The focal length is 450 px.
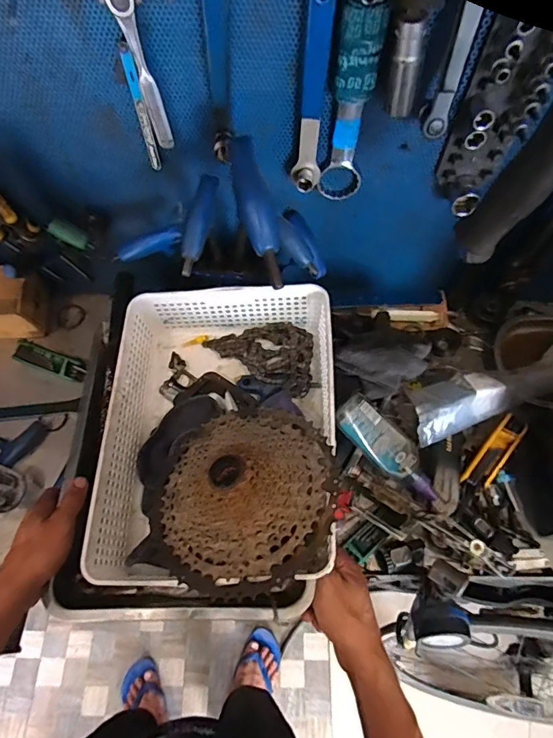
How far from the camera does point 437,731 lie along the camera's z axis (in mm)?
1155

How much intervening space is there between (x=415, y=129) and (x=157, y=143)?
0.912 feet

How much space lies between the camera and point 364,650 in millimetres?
419

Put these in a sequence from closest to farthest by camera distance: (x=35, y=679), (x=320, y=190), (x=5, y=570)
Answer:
1. (x=5, y=570)
2. (x=320, y=190)
3. (x=35, y=679)

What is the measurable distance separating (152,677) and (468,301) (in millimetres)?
1194

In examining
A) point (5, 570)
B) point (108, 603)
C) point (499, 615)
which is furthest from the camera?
point (499, 615)

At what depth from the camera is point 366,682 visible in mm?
406

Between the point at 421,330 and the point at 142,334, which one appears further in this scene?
the point at 421,330

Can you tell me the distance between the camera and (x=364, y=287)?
71.3 cm

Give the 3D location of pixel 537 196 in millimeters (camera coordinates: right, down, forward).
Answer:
(176, -116, 311)

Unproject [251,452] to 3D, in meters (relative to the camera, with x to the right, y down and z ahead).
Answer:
(-0.024, 0.080, 0.431)

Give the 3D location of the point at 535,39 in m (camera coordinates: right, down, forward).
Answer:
(0.229, -0.291, 0.410)

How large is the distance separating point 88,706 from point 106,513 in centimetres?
104.0

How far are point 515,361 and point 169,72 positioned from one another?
2.058ft

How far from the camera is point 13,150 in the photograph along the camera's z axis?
0.521 m

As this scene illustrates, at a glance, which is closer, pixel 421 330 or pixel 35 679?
pixel 421 330

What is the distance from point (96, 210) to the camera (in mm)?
578

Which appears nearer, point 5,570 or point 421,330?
point 5,570

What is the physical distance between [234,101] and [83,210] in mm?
241

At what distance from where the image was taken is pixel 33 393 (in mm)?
672

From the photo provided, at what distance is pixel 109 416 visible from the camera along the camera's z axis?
0.489 m

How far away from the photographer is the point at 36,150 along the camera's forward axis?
1.704ft

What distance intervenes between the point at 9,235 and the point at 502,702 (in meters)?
1.261
